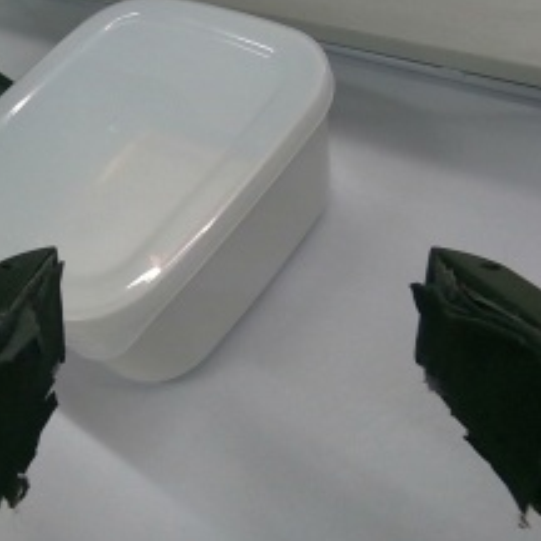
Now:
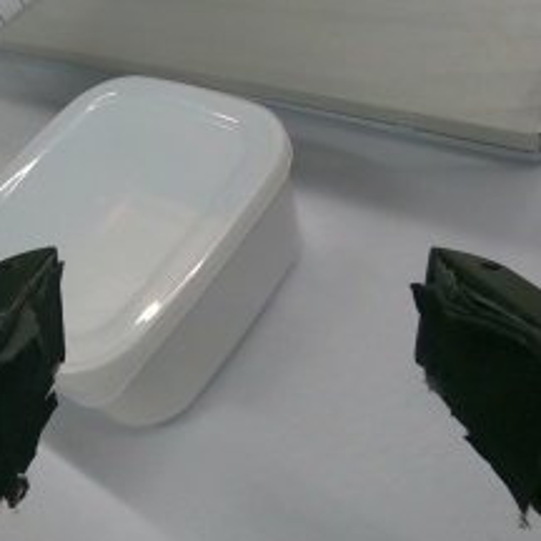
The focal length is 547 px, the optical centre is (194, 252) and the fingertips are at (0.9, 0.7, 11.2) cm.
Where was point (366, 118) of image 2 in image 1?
[409, 60]
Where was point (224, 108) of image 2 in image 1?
[260, 36]
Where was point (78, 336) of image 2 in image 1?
[83, 282]
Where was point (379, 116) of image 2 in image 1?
[424, 57]
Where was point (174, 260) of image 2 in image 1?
[190, 207]
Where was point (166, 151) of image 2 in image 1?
[190, 81]
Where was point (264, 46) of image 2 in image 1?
out of view
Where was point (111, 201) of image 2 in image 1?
[123, 136]
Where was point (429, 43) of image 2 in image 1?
out of view
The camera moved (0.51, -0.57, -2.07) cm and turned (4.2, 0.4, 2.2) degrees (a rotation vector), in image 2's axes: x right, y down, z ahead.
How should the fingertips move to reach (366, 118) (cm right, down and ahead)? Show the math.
Match in image 1: (409, 60)
Lens distortion: small
Corrected for the turn = (409, 60) rotated by (-4.2, -0.4, -2.2) degrees = (393, 97)
Shift in x = 393 - 366 = 27 px
Pixels from centre = 393 - 194 = 199 px
Depth = (focal length · move right - pixels from centre · move ahead) / shift = (547 · 0.51 - 199 · (-2.07)) / 27 = (278.97 - (-411.93)) / 27 = 690.9 / 27 = 25.6 cm
Right of the camera = (x - centre x) · depth / focal length = (366 - 194) · 25.6 / 547 = 8.0 cm
Down from the camera = (y - centre y) · depth / focal length = (118 - 252) · 25.6 / 547 = -6.3 cm
Offset = (right, down, depth) - fingertips = (8.0, -6.3, 25.6) - (0.9, 0.7, 11.2) = (7.1, -7.0, 14.4) cm
Between the fingers? no
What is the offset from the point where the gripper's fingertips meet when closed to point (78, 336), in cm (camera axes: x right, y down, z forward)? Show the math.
Match in image 1: (83, 282)
Lens distortion: small
Corrected for the turn = (83, 282) rotated by (-4.2, -0.4, -2.2) degrees = (80, 327)
Shift in y = 327 - 336 = -9 px, too small to triangulate
Depth by eye ≈ 17.0 cm
Right of the camera = (x - centre x) · depth / focal length = (78 - 194) · 17.0 / 547 = -3.6 cm
Down from the camera = (y - centre y) · depth / focal length = (336 - 252) · 17.0 / 547 = 2.6 cm
Offset = (right, down, depth) - fingertips = (-3.6, 2.6, 17.0) - (0.9, 0.7, 11.2) = (-4.5, 1.9, 5.8) cm
Between the fingers? no
